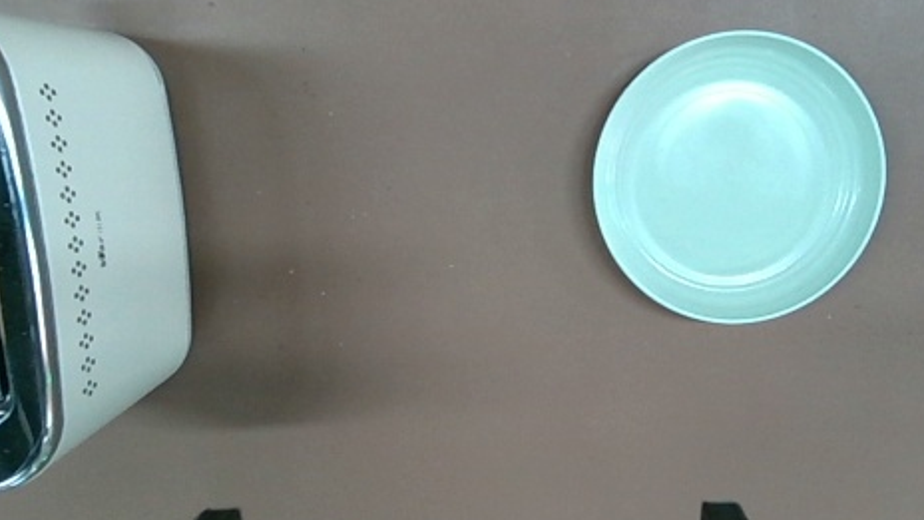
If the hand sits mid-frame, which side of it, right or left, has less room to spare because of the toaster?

Left

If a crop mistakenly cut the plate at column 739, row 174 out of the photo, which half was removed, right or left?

Right

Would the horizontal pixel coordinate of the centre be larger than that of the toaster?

Yes

